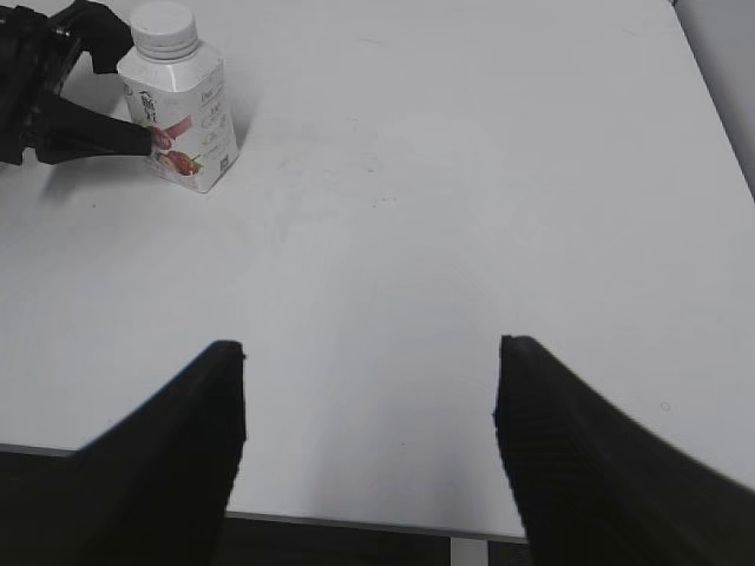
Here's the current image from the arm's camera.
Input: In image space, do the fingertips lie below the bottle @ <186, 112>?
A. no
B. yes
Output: B. yes
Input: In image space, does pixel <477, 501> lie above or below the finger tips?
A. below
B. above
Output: A. below
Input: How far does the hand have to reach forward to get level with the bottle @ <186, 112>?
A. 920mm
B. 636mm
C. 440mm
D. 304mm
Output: D. 304mm
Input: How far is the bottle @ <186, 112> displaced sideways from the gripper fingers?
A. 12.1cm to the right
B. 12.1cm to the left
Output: B. 12.1cm to the left
